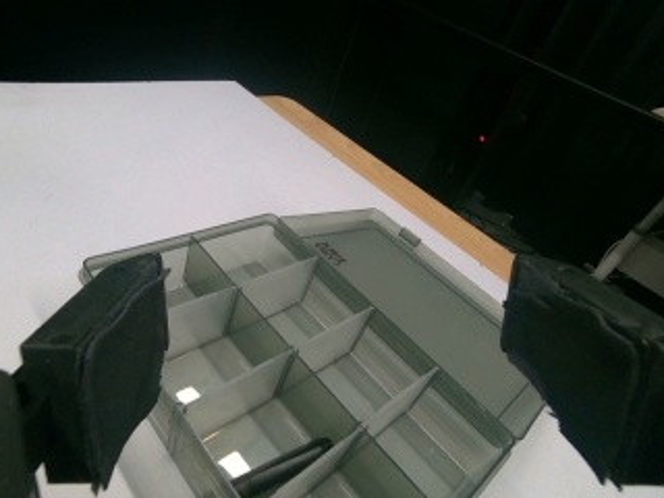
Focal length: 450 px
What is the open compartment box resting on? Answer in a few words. A white tabletop
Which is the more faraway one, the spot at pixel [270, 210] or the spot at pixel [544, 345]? the spot at pixel [270, 210]
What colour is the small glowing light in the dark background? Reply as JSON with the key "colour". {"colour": "red"}
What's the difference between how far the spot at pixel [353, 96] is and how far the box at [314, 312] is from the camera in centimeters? approximately 133.3 cm
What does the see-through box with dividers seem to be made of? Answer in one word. Plastic
